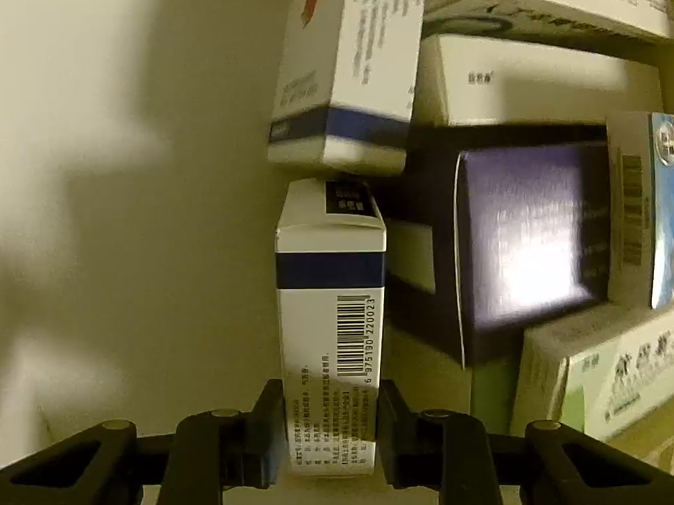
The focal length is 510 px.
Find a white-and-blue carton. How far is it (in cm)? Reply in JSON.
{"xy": [329, 321], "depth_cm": 12.1}
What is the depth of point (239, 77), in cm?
17.4
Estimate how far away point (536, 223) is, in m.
0.135
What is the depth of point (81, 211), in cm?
16.3
